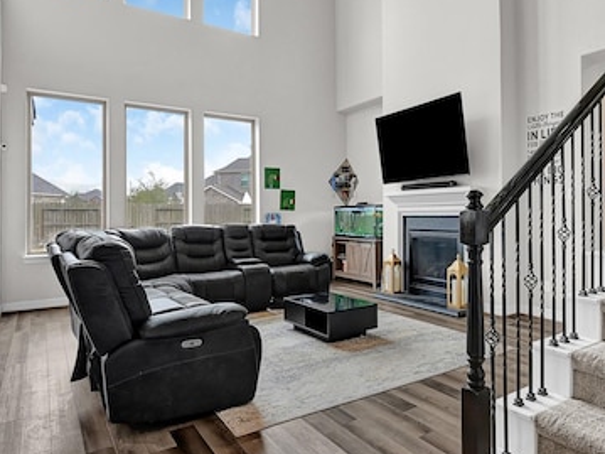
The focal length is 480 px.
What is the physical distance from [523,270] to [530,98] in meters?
1.85

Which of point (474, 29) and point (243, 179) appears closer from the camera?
point (474, 29)

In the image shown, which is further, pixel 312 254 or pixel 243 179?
pixel 243 179

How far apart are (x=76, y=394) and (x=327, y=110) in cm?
619

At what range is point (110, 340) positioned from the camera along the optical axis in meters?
2.67

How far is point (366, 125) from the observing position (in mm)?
8073

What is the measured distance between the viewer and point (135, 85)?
694 cm

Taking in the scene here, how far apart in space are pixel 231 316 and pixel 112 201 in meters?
4.64

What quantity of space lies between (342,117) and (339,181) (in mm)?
1215

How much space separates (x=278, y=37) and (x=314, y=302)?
17.1ft

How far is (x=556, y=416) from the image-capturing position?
1664 millimetres

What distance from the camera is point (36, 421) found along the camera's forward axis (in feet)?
9.76

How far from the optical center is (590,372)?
1.75 metres

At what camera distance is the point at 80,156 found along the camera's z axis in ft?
22.2

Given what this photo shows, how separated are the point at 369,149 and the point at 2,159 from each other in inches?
196

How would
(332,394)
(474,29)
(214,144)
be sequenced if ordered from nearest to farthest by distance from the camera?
(332,394)
(474,29)
(214,144)

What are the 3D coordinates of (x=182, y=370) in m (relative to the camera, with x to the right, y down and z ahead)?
(-0.62, 0.77, 2.75)

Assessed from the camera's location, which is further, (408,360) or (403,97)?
(403,97)

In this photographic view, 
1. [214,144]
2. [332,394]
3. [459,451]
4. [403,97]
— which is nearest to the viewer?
[459,451]

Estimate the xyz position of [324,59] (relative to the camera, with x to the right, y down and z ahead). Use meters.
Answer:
(0.43, -2.94, 8.38)

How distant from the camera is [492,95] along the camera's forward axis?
4.94 metres

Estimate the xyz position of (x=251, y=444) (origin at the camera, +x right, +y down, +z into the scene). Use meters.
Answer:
(-0.23, 1.08, 2.50)

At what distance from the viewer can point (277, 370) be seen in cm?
354
